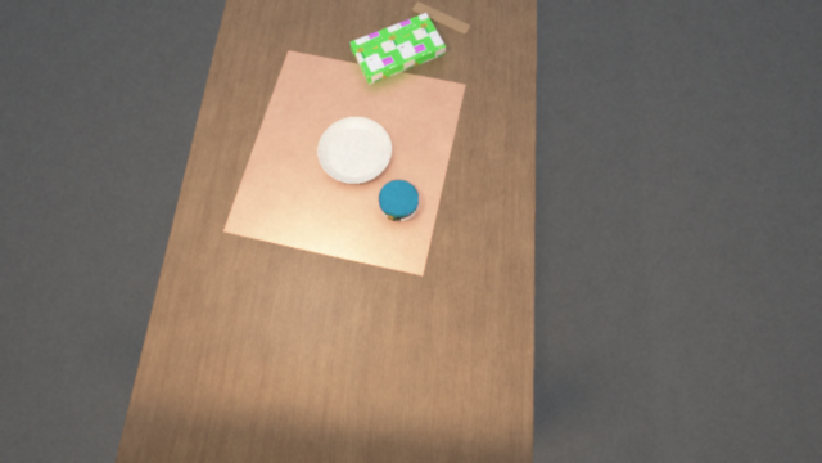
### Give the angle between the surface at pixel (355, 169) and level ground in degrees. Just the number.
0

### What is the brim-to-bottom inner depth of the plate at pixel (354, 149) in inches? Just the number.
0.5

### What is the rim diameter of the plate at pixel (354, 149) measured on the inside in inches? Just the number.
6.2

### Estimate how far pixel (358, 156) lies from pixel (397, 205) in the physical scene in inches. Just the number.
6.2

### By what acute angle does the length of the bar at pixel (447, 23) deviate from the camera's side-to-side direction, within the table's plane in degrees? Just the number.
30

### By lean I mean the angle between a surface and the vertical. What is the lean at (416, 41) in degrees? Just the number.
90

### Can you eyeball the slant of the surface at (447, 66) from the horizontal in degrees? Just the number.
0

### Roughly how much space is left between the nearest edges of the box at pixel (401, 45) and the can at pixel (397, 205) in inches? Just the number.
10.3

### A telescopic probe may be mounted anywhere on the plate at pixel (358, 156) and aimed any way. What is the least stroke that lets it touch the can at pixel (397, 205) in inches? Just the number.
1.2

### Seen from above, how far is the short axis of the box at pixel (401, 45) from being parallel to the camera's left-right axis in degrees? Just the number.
66

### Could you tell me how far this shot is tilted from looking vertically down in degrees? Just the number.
18

